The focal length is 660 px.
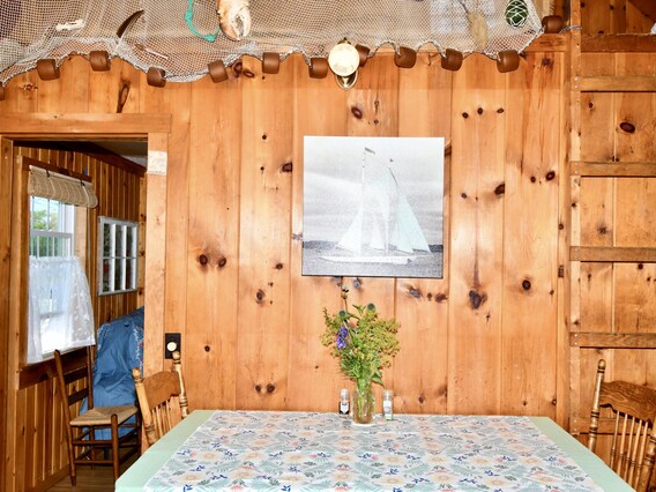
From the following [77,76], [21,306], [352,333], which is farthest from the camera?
[21,306]

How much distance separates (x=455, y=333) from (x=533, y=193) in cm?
62

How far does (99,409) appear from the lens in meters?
4.13

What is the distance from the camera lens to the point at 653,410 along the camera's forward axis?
2042 mm

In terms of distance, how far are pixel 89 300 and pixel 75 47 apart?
2.35 metres

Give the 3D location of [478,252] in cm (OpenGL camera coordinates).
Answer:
(58, -2, -253)

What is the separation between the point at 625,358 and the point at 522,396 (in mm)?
412

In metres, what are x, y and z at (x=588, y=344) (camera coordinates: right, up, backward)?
(0.95, -0.36, -2.38)

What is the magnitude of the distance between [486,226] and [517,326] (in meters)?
0.40

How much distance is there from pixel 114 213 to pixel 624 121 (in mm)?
3855

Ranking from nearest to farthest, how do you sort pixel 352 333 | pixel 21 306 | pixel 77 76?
pixel 352 333 < pixel 77 76 < pixel 21 306

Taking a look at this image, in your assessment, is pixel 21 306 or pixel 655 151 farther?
pixel 21 306

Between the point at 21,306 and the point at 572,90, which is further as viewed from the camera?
the point at 21,306

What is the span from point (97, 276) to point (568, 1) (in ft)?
11.9

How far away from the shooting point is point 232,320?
257 cm

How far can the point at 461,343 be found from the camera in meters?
2.52

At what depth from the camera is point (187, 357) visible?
258 centimetres

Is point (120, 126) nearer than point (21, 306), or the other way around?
point (120, 126)

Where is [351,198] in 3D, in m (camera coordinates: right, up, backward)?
(0.09, 0.18, -2.52)

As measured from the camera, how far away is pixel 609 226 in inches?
98.2

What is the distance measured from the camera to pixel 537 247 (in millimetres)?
2521

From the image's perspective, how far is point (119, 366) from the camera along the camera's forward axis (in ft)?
14.5

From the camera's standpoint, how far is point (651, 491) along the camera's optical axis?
8.09 feet
